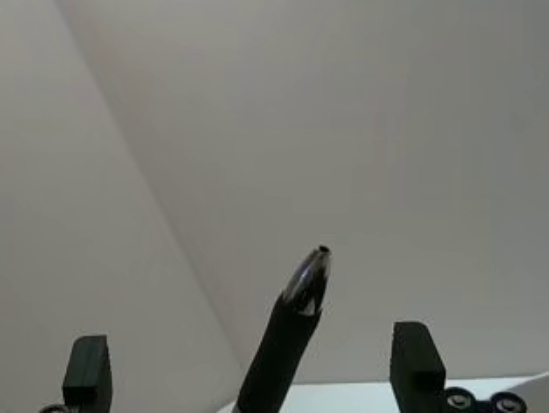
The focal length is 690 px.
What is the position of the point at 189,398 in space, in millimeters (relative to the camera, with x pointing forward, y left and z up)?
(1005, 122, -272)

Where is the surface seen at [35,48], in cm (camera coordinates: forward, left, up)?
(95.6, 34.3, 22.7)

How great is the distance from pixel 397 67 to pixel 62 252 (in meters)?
0.559

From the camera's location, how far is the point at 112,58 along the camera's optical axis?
3.114 ft

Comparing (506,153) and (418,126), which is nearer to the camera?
(506,153)

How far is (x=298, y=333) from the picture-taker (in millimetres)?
173

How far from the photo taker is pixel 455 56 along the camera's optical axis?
531mm

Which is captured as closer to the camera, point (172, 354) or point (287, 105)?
point (287, 105)

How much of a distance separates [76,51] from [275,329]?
90.9cm

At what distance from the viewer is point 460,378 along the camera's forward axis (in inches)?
27.01

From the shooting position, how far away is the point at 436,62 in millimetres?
547

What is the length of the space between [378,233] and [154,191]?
1.457 ft

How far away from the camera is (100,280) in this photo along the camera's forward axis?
0.959 metres

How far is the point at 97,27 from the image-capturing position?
3.103ft

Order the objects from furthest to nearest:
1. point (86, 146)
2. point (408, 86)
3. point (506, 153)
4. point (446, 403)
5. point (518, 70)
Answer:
point (86, 146), point (408, 86), point (506, 153), point (518, 70), point (446, 403)

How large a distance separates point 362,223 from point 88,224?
43.7 cm

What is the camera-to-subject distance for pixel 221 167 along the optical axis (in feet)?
2.815

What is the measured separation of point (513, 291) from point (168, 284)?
0.555 meters

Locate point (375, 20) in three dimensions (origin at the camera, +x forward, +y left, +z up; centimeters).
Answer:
(57.4, -8.4, 15.7)

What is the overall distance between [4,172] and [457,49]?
63.3 cm

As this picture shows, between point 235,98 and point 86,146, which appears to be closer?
point 235,98

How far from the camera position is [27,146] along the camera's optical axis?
92.8 centimetres

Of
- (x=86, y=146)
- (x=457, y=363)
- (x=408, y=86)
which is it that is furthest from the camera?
(x=86, y=146)
